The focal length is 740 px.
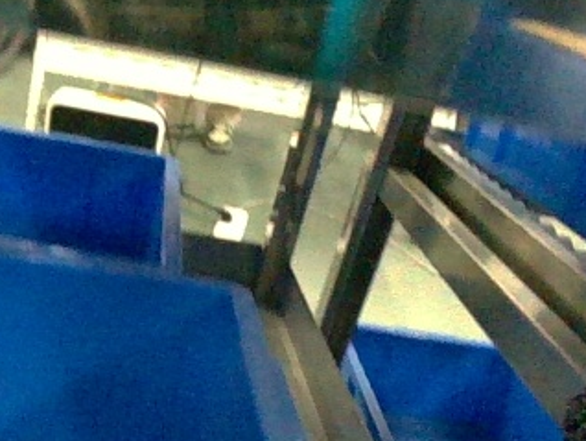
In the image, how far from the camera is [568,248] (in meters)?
0.66

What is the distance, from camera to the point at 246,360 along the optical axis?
0.43 metres

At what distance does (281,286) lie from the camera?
1.04 m

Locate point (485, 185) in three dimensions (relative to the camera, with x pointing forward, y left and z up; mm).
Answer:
(854, -210, 38)

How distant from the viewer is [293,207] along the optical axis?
1.02 metres

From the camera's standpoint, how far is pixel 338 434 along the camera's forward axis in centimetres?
71.7

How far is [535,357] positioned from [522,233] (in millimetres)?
180

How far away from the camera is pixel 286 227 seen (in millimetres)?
1038

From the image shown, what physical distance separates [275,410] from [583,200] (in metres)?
0.60

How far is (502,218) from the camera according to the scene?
0.76 metres

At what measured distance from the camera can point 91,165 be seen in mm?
1000

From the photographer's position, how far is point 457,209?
885 mm

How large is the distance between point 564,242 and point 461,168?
10.19 inches

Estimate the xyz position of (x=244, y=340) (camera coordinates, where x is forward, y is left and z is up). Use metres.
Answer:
(0.462, 0.031, -0.075)

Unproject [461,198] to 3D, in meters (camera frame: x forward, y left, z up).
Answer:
(0.883, -0.191, 0.025)
